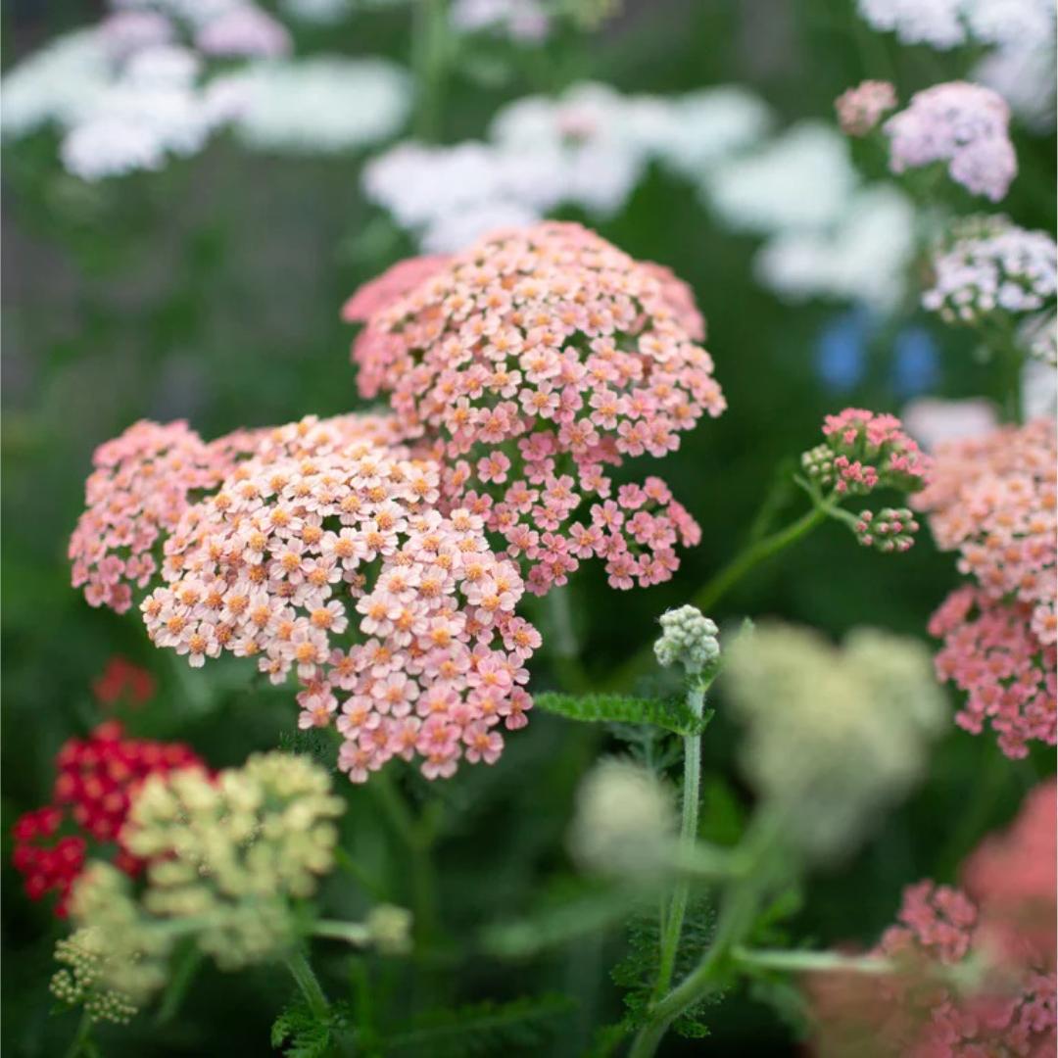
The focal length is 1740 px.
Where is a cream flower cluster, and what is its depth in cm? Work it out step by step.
Position in the image: (551, 395)
Opposite edges: (452, 259), (671, 572)
Size in pixels = sqrt((671 - 452)**2 + (572 - 259)**2) = 382 px
Actual size ~ 6.6 cm
Depth = focal length * actual size / size in pixels = 1740 * 6.6 / 382 = 30.1 cm
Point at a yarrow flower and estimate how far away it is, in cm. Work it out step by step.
Position in the image: (354, 597)
Opposite edges: (204, 499), (525, 721)
Size in pixels = sqrt((525 - 204)**2 + (721 - 499)**2) = 390 px
Actual size ~ 6.1 cm
Depth = focal length * actual size / size in pixels = 1740 * 6.1 / 390 = 27.2 cm
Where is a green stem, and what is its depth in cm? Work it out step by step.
Position in the image: (684, 843)
Opposite edges: (662, 993), (700, 683)
Size in pixels = sqrt((700 - 662)**2 + (993 - 683)**2) = 312 px
Actual size ~ 4.7 cm
Depth = focal length * actual size / size in pixels = 1740 * 4.7 / 312 = 26.2 cm
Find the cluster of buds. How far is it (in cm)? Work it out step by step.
Position in the image: (213, 870)
Opposite edges: (102, 965), (327, 784)
Size in pixels = sqrt((327 - 102)**2 + (965 - 784)**2) = 289 px
Actual size ~ 4.0 cm
Depth = focal length * actual size / size in pixels = 1740 * 4.0 / 289 = 24.1 cm
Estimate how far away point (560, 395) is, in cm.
29.2
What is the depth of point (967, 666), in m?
0.30
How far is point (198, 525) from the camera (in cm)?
28.6
